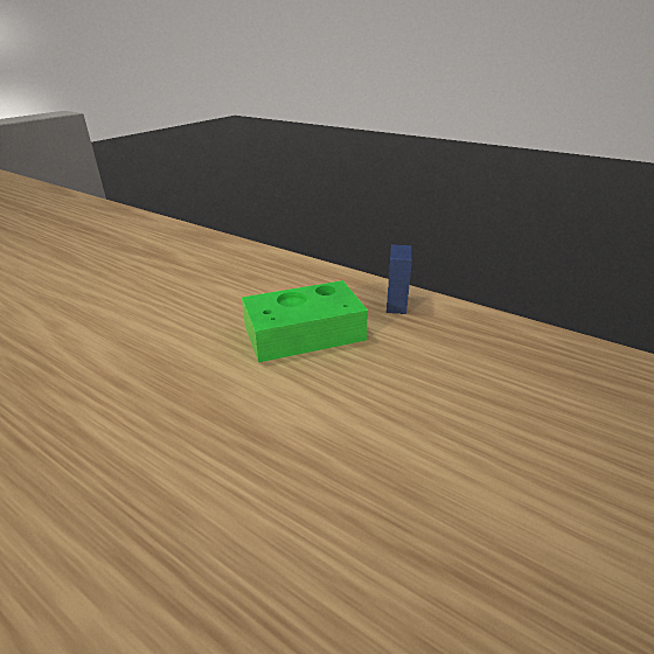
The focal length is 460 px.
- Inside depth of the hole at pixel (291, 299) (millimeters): 7
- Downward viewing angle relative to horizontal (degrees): 33
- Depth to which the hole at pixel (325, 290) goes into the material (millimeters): 11
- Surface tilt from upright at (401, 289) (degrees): 0
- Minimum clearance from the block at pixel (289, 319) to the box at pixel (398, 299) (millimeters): 44
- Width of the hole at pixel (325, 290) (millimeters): 23
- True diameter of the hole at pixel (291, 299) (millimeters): 33
